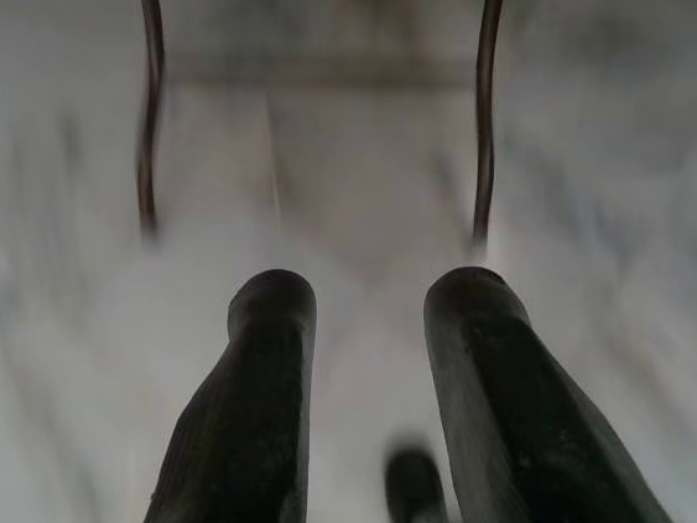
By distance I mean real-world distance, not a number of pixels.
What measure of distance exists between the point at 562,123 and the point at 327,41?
406 mm

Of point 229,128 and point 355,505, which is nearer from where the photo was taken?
point 355,505

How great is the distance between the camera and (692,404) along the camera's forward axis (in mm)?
648

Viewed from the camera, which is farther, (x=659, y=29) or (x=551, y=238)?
(x=659, y=29)

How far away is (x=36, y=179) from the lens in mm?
712

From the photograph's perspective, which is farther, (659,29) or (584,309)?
(659,29)

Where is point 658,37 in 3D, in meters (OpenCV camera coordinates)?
(0.532, -0.384, 0.885)

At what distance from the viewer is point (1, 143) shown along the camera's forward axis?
745 mm

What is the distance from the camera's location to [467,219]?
2.344ft

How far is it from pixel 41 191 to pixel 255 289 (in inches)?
29.41

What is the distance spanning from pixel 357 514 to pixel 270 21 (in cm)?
76.5

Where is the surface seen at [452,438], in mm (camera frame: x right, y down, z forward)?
(17, 29, 84)

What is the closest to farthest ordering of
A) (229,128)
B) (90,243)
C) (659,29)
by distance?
1. (90,243)
2. (229,128)
3. (659,29)

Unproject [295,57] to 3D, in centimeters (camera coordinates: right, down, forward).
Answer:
(-8.9, -33.6, 83.3)

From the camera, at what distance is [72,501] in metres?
0.58

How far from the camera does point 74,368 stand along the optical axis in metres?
0.62

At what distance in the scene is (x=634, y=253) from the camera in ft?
2.35

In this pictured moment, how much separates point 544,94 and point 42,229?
79.0 centimetres

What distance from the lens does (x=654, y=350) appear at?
26.23 inches

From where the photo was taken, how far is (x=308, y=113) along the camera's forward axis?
31.29 inches

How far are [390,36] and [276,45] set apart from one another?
0.628 ft

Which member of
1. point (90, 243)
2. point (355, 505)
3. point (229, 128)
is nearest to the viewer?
point (355, 505)

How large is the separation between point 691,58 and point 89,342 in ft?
3.44
